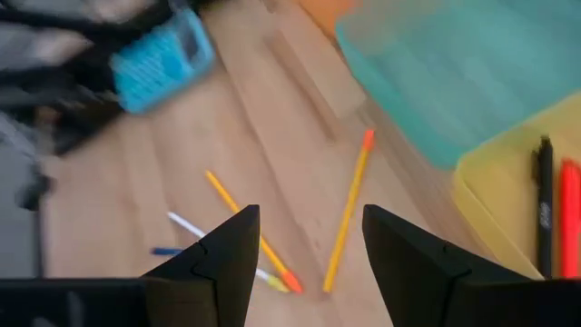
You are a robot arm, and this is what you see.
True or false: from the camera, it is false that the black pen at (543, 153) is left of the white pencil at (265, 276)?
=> True
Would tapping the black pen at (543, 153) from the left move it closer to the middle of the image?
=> No
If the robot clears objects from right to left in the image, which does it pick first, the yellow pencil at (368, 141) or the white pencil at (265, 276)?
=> The yellow pencil
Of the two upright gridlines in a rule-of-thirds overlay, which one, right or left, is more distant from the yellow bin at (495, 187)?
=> Left
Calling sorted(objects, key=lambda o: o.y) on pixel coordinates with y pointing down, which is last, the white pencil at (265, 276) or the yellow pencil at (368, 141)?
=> The white pencil
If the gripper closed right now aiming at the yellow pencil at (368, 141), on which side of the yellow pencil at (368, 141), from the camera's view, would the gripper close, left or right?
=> Left
